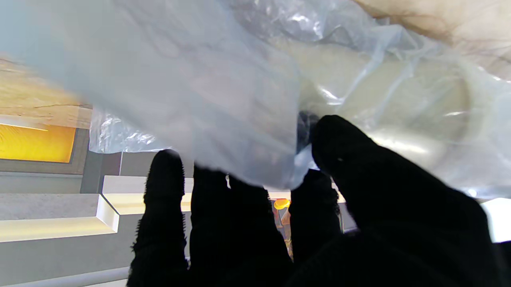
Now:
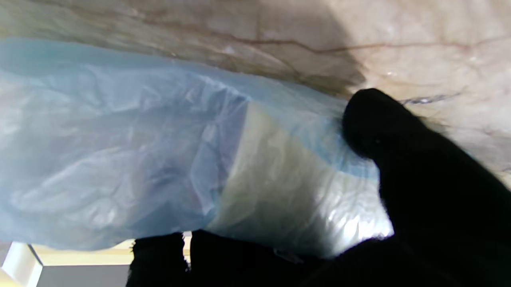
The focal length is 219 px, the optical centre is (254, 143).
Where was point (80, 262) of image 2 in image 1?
[139, 212]
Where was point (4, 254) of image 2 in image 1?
[94, 209]
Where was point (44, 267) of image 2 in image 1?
[119, 216]
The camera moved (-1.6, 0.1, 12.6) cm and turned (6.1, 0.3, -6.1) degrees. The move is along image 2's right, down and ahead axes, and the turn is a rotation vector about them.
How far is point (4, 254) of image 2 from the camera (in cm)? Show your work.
Match in image 1: (94, 209)
Lens distortion: too large to triangulate
Depth by eye ≈ 23.0 cm
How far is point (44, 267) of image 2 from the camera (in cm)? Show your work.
Match in image 1: (119, 216)
Lens distortion: too large to triangulate
Depth by eye ≈ 24.5 cm
